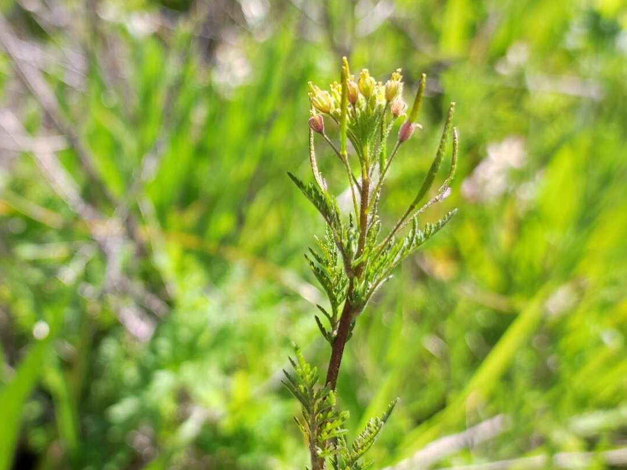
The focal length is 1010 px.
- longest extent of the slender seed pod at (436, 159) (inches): 0.7
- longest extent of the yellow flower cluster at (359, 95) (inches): 0.6
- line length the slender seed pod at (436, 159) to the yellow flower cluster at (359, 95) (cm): 2.2
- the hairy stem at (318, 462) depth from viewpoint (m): 0.174
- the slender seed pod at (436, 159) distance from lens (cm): 14.6
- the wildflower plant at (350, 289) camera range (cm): 16.6
